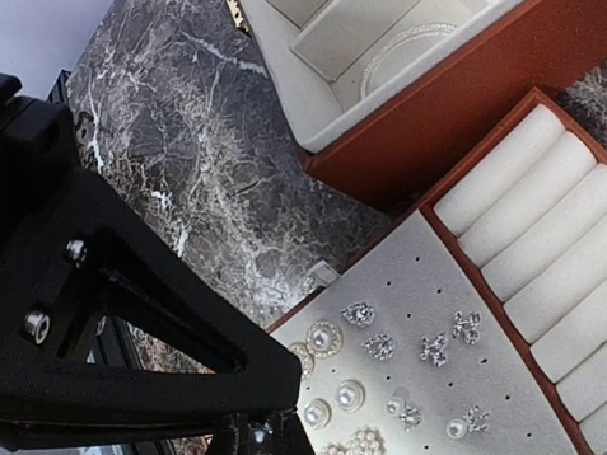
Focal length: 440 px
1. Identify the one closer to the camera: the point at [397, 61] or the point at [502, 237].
point at [502, 237]
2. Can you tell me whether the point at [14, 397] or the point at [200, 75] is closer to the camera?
point at [14, 397]
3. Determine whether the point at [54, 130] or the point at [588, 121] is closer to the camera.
point at [54, 130]
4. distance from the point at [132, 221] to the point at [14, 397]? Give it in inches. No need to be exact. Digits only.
2
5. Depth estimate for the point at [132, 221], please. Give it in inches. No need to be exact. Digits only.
4
